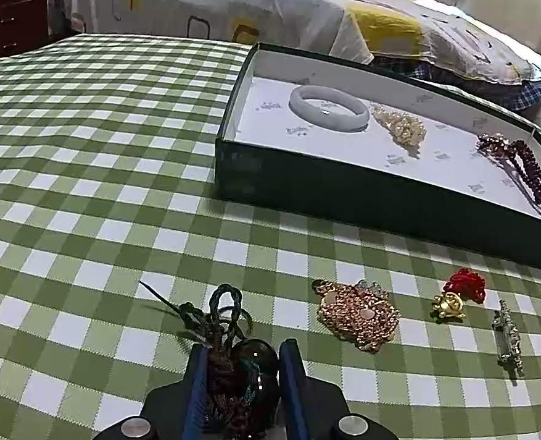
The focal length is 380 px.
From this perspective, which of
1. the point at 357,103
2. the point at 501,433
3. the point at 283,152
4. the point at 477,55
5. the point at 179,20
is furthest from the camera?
the point at 477,55

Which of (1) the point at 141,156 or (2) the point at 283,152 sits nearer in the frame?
(2) the point at 283,152

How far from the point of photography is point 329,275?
0.175 metres

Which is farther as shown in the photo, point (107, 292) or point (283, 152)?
point (283, 152)

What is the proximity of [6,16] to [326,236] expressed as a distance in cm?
208.7

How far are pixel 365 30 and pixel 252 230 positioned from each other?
52.4 centimetres

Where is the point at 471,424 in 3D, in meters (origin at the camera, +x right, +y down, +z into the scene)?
(0.086, 0.082, 0.125)

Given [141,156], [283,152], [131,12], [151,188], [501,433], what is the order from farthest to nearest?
[131,12] > [141,156] > [151,188] > [283,152] > [501,433]

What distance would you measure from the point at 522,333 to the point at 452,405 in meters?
0.075

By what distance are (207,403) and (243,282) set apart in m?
0.065

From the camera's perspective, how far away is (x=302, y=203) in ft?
0.659

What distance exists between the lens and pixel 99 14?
1258mm

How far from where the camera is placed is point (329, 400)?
8.2cm

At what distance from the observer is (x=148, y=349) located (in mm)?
129

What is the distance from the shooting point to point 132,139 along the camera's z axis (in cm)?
23.7

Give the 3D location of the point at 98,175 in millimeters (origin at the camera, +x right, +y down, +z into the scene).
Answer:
(-99, -27, 202)

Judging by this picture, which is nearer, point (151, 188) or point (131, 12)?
point (151, 188)

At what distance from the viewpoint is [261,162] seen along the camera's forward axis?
184 millimetres

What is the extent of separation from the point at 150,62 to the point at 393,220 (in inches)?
11.58

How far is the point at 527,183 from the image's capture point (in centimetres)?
28.9

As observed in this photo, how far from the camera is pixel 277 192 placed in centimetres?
19.7

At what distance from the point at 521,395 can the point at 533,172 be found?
23.3 cm

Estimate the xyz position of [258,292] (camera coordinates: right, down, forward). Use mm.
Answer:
(-5, 31, 160)
